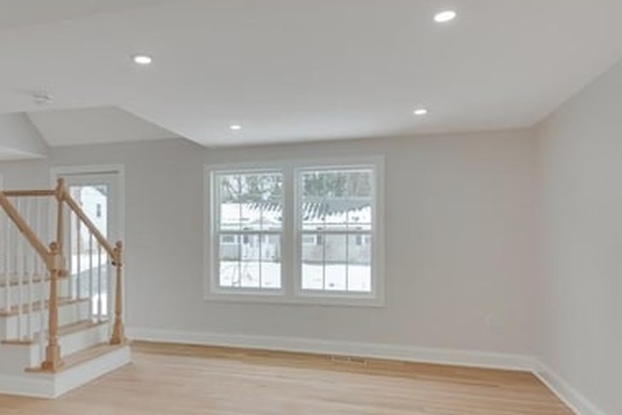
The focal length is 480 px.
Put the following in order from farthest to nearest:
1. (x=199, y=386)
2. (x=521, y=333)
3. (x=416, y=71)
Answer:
(x=521, y=333), (x=199, y=386), (x=416, y=71)

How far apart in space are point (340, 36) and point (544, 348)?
11.8 feet

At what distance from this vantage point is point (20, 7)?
1800mm

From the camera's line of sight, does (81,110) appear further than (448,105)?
Yes

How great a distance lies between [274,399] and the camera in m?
3.69

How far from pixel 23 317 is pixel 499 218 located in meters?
4.56

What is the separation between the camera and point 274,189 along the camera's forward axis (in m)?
5.51

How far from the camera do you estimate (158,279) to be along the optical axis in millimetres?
5542

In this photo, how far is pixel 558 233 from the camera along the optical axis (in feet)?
14.0

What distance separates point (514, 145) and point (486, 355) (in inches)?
81.9

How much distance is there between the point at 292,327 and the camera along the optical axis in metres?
5.31

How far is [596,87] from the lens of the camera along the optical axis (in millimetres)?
3505

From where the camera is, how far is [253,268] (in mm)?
5503

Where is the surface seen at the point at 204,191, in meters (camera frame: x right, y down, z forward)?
(-1.29, -0.19, 5.52)

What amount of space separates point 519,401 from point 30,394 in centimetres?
387

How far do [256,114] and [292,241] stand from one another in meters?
1.82

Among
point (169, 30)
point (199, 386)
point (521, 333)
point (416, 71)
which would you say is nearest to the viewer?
point (169, 30)

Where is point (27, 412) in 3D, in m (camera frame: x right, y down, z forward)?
(-2.07, 1.50, 3.14)

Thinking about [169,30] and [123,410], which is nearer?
[169,30]

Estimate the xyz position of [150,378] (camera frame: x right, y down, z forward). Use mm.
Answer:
(-1463, 1545, 4071)

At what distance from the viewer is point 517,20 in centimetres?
248

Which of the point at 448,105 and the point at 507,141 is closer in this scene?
the point at 448,105

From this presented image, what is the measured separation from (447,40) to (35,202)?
381 cm
